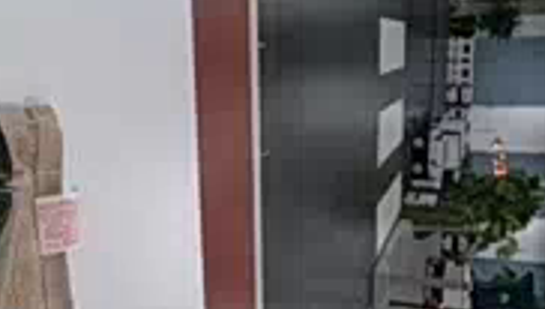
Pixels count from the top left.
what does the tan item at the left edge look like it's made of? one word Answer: fabric
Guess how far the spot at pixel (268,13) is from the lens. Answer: It's roughly 318 centimetres from the lens.
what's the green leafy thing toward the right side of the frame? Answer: a plant
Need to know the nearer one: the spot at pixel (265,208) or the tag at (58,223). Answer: Closer: the tag at (58,223)
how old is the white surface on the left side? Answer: Can't tell its age from a photo.
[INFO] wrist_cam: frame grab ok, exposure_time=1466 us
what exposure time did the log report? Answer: 1466 us
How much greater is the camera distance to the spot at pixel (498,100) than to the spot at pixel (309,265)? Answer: About 952 centimetres further away.
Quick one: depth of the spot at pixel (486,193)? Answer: Close to 897 centimetres.
